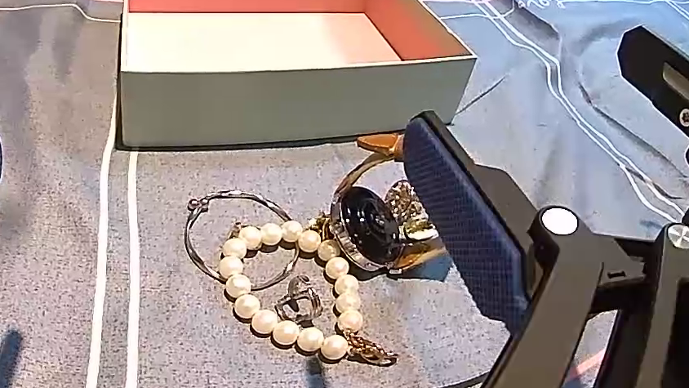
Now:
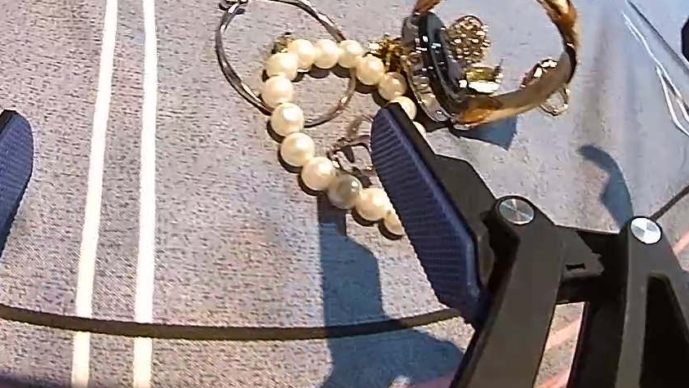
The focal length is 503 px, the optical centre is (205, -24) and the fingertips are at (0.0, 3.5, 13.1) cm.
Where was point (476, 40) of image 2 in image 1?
[408, 199]
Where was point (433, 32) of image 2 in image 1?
[360, 203]
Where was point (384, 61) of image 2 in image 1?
[320, 233]
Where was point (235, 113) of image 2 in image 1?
[199, 286]
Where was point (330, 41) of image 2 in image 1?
[274, 224]
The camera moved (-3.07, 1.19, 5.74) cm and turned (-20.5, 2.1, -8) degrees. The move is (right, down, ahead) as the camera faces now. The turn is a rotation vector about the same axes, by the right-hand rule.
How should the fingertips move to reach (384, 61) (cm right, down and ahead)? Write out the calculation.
Match in image 1: (320, 233)
Lens distortion: noticeable, but triangulation still works here
Without the rotation = (320, 233) rotated by (20.5, -2.1, 8) degrees = (269, 44)
Shift in x = 269 - 384 = -115 px
Pixels from centre = 269 - 205 = 64 px
Depth = (focal length × move right - pixels from centre × move ahead) / shift = (503 × (-3.07) - 64 × 5.74) / (-115) = (-1544.21 - 367.36) / (-115) = -1911.57 / (-115) = 16.6 cm
Right of the camera ≈ 6.2 cm
Down from the camera ≈ 3.0 cm
Offset = (right, down, depth) - fingertips = (6.2, 3.0, 16.6) - (0.0, 3.5, 13.1) = (6.2, -0.5, 3.5) cm
Is that point where the fingertips would close? no
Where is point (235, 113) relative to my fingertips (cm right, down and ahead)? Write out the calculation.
Match in image 1: (199, 286)
Lens distortion: too large to triangulate
Depth by eye ≈ 14.6 cm
Right of the camera = (x - centre x) × depth / focal length = (235 - 205) × 14.6 / 503 = 0.9 cm
Down from the camera = (y - centre y) × depth / focal length = (113 - (-24)) × 14.6 / 503 = 4.0 cm
Offset = (right, down, depth) - fingertips = (0.9, 4.0, 14.6) - (0.0, 3.5, 13.1) = (0.9, 0.5, 1.5) cm
Is that point where the fingertips would close? maybe
